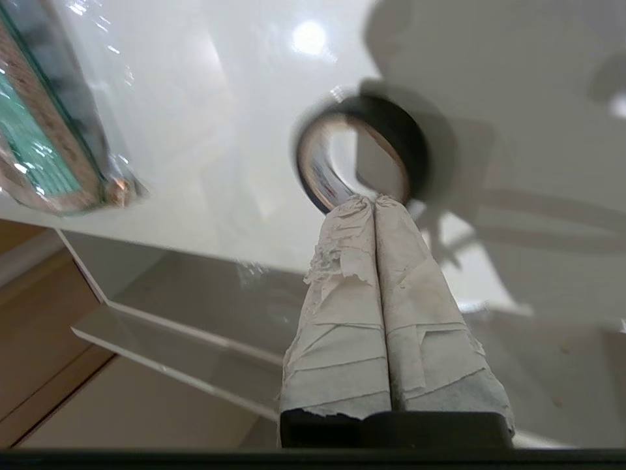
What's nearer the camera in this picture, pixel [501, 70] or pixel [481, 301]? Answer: Pixel [501, 70]
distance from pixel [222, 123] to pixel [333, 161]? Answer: 7.6 cm
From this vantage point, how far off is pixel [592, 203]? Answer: 15.1 cm
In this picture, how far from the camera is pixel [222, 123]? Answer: 23.7 cm
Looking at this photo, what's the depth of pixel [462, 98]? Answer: 15.6 cm
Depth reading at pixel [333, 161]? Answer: 19.9 cm
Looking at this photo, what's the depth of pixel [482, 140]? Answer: 16.1 cm
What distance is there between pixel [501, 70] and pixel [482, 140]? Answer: 2.7 cm
